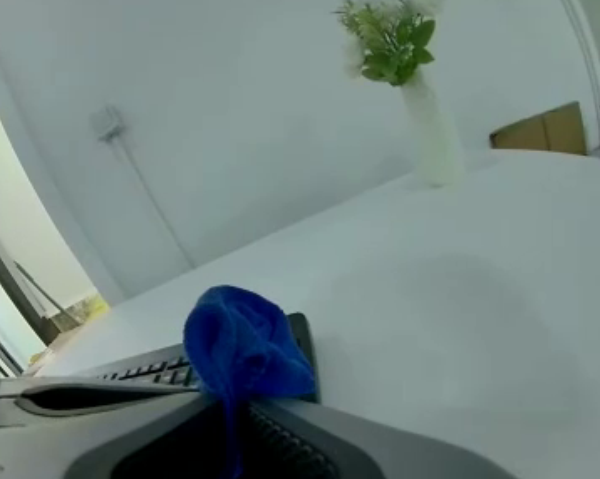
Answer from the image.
Find the distance between the cloth seen at (240, 339) and the camera. (in inches) Return JSON.
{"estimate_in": 3.9}
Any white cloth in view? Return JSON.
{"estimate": false}
Who is nearer to the camera, point (34, 108) or point (41, 252)? Return JSON.
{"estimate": "point (34, 108)"}
Is point (384, 267) at a shallower depth than point (374, 370)? Return JSON.
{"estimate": false}
